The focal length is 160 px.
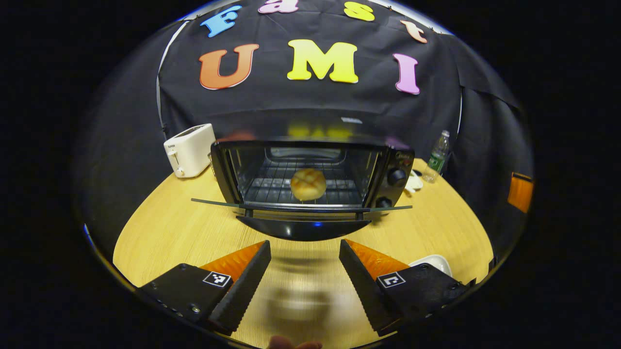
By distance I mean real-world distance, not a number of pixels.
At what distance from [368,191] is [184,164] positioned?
51.4 cm

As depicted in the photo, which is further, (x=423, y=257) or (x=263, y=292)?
(x=423, y=257)

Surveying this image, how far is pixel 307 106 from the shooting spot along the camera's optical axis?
0.584 m

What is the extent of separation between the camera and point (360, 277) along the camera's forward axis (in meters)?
0.084

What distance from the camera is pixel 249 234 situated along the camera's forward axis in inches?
9.87

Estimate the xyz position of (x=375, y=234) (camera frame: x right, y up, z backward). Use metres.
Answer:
(0.121, -0.115, -0.249)

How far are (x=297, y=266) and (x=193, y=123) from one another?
0.797 meters

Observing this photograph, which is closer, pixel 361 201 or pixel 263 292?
pixel 263 292

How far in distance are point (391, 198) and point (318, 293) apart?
0.667 feet

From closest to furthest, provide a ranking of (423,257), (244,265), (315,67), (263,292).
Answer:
(244,265) → (263,292) → (423,257) → (315,67)

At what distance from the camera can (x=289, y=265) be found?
0.201 metres

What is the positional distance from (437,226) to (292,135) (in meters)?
0.366

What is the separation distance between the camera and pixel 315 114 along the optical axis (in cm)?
60.0

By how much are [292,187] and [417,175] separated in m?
0.422

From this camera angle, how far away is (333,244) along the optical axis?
0.237 meters

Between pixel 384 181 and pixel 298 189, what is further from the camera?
pixel 298 189

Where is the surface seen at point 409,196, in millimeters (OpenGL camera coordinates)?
(254, -51, -336)

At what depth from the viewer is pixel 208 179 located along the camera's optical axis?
0.403m

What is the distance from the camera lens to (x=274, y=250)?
224mm

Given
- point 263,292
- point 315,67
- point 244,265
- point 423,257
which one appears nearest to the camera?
point 244,265

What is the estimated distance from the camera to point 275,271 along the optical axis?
0.625ft

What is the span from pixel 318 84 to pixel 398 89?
1.259 ft

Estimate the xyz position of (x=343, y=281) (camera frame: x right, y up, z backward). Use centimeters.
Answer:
(5.0, -17.0, -17.5)
